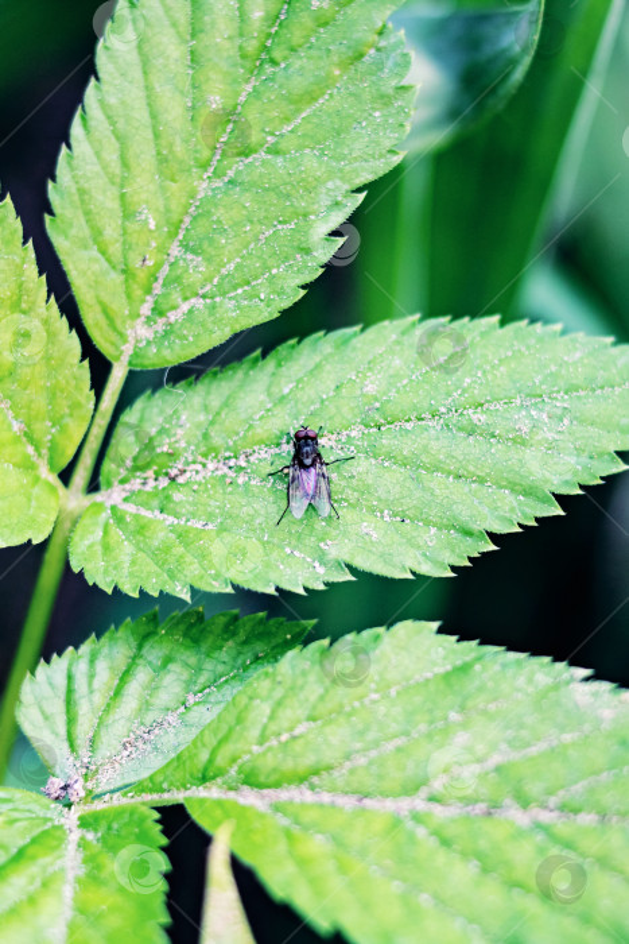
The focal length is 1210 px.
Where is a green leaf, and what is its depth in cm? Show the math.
Location: (134, 699)
Endpoints: (34, 745), (306, 623)
Apparent size = sqrt((306 - 34)^2 + (745 - 623)^2) = 298 px
Physical size: about 2.2 cm
Depth = focal length * physical size / apparent size = 1210 * 2.2 / 298 = 8.9 cm
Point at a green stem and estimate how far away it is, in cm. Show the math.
Location: (98, 429)
Endpoints: (73, 496), (125, 359)
Apparent size = sqrt((125 - 73)^2 + (496 - 359)^2) = 147 px
Physical size: about 1.1 cm
Depth = focal length * physical size / apparent size = 1210 * 1.1 / 147 = 9.1 cm
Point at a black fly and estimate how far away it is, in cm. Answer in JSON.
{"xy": [309, 475], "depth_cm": 8.7}
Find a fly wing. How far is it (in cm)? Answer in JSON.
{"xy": [298, 490], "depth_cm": 8.8}
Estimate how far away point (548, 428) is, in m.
0.087
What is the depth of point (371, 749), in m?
0.078
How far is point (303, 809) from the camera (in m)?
0.077
